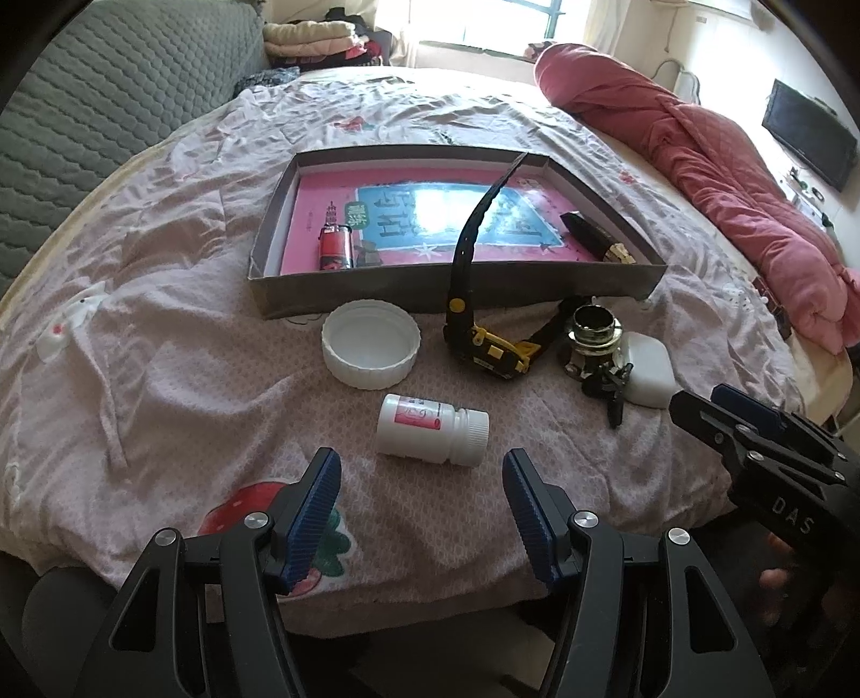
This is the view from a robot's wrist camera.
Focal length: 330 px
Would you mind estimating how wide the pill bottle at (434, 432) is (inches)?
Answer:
Close to 1.0 inches.
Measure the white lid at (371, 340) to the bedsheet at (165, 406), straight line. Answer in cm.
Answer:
Estimated: 12.1 centimetres.
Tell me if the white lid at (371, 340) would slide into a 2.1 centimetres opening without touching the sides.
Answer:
no
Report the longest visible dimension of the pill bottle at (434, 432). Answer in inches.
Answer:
Around 1.8 inches, longest side.
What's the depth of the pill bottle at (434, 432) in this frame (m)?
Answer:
0.135 metres or so.
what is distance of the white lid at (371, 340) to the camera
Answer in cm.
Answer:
Close to 16.7 centimetres.
